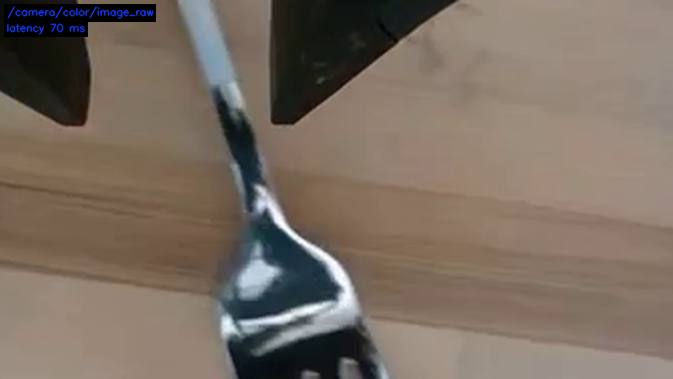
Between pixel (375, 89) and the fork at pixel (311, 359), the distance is 6 centimeters.
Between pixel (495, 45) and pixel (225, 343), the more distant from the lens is pixel (495, 45).
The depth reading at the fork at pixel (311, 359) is 12 centimeters.
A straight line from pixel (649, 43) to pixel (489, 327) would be 8 centimeters long.
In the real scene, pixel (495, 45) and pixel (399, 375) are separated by 8 centimeters, point to point.
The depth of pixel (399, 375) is 13 centimeters.
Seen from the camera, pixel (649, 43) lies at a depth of 17 centimeters.
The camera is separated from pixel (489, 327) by 14 centimeters.
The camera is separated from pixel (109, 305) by 12 centimeters.
